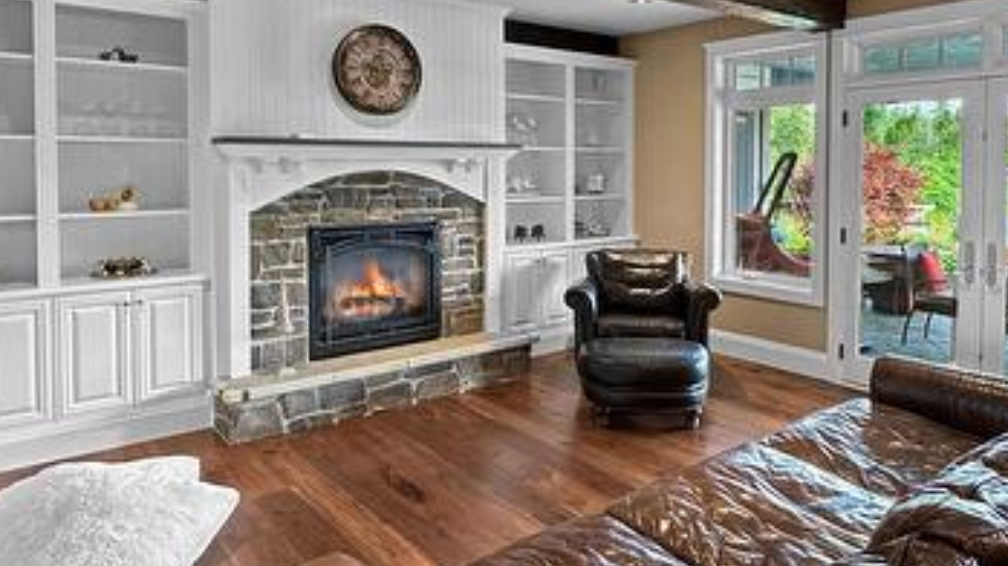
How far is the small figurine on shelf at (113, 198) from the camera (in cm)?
498.8
